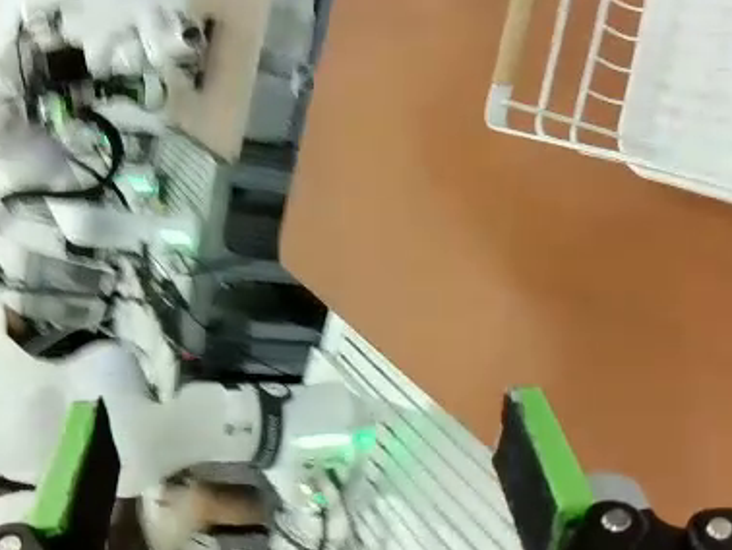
Between point <312, 155> and point <217, 330>, the lens is nearest to point <312, 155>.
A straight line from point <705, 330> to point <427, 157> would be 16.1 in long.
The extra depth of point <396, 514> over point <427, 157> is 5.4 in.
Point <705, 330> sits 17.8 in from the camera.
The distance between the lens and point <208, 90> is 87.4 in.
Measured from the camera, point <471, 128> is 28.2 in away.
Between point <312, 155> and point <471, 128>, the distance is 15.5 in.
